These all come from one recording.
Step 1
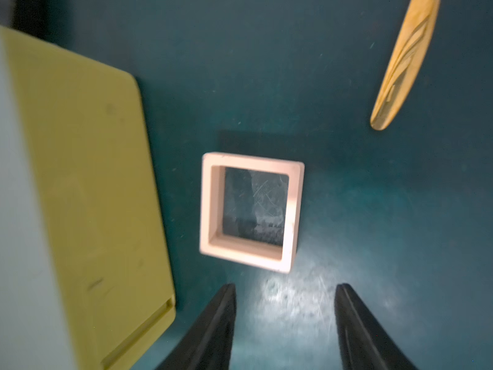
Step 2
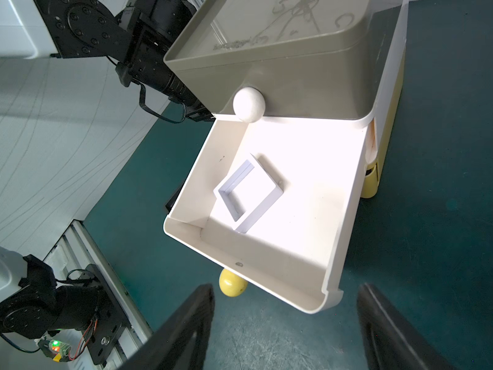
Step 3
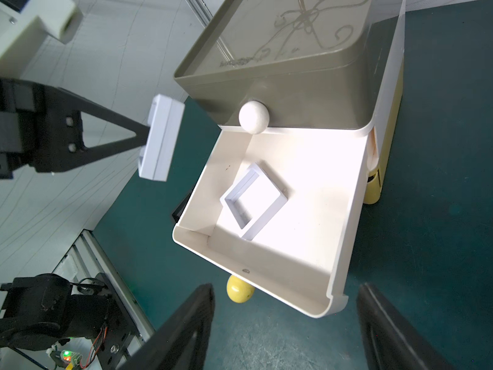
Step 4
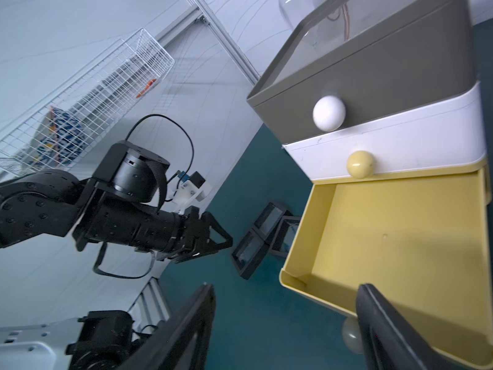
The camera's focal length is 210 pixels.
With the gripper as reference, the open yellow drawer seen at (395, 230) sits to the right.
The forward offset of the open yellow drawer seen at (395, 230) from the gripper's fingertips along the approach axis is 14 cm.
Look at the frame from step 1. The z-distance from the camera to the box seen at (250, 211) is 16 cm.
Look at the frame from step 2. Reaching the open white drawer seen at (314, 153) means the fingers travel 4 cm to the right, 1 cm up and 17 cm forward.
